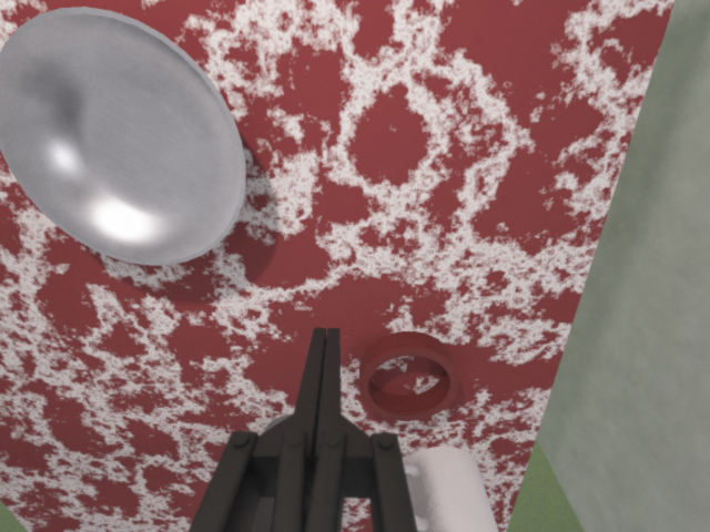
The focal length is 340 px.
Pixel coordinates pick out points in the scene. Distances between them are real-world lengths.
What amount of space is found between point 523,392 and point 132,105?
41.8cm

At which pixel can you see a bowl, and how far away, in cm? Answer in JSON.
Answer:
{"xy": [119, 136], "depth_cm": 23.4}

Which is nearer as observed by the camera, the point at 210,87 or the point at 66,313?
the point at 210,87

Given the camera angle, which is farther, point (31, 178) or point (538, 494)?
point (538, 494)

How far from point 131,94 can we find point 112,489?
1.579 ft

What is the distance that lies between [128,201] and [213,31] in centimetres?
13.4

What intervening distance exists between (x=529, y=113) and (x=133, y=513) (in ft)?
2.135

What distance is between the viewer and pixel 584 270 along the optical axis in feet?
0.926

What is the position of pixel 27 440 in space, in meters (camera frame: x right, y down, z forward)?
(-0.380, 0.203, 0.391)

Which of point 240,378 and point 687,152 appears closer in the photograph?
point 240,378

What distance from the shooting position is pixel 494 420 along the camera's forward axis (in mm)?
366

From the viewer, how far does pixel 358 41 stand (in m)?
0.211

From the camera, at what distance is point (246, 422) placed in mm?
373

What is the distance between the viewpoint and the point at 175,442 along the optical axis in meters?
0.390

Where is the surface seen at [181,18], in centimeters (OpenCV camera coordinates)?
(-10.6, -15.2, 20.7)

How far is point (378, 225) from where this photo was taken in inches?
10.48

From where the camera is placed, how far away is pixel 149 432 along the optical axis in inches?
15.05

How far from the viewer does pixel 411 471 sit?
36.7cm

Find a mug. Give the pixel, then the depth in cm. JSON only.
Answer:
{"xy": [448, 492], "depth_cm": 34.2}
